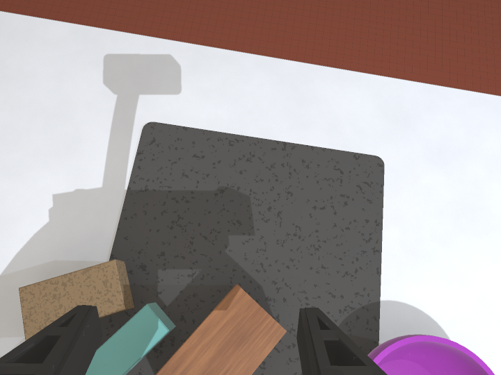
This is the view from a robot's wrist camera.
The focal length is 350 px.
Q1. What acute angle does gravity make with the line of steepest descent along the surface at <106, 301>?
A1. roughly 90 degrees

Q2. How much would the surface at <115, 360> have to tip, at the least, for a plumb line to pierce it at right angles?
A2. roughly 0 degrees

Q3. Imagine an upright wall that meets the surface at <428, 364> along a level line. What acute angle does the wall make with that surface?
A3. roughly 45 degrees

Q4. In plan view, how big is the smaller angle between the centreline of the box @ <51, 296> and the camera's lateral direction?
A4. roughly 17 degrees

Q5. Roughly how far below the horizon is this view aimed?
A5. roughly 73 degrees

